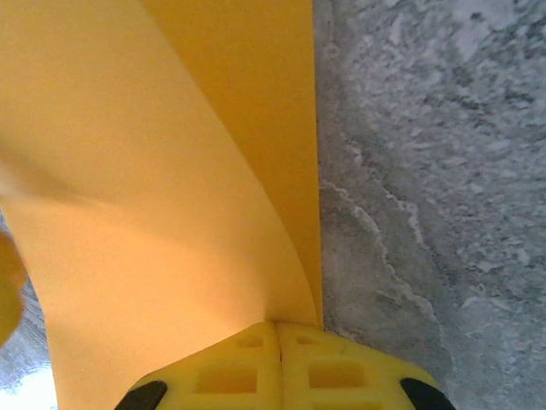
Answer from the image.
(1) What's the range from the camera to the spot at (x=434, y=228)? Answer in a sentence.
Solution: The spot at (x=434, y=228) lies at roughly 65 millimetres from the camera.
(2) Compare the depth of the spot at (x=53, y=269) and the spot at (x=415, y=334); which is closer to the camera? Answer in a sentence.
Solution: Looking at the spot at (x=53, y=269) and the spot at (x=415, y=334), what sits nearer the lens is the spot at (x=415, y=334).
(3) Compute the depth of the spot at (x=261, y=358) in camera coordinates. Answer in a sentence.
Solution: From the viewpoint of this photo, the spot at (x=261, y=358) is 72 millimetres away.
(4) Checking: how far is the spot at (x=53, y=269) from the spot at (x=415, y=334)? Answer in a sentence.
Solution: Measured in 3D, the distance from the spot at (x=53, y=269) to the spot at (x=415, y=334) is 103 millimetres.
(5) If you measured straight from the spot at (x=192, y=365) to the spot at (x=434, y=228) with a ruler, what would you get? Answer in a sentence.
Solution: The spot at (x=192, y=365) and the spot at (x=434, y=228) are 51 millimetres apart.
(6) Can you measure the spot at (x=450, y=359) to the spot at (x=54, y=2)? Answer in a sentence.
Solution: The spot at (x=450, y=359) and the spot at (x=54, y=2) sit about 105 millimetres from each other.
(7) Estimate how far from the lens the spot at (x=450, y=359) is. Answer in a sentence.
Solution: The distance from the camera to the spot at (x=450, y=359) is 77 millimetres.
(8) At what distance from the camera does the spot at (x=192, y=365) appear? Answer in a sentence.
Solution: Judging by eye, the spot at (x=192, y=365) is 70 millimetres from the camera.
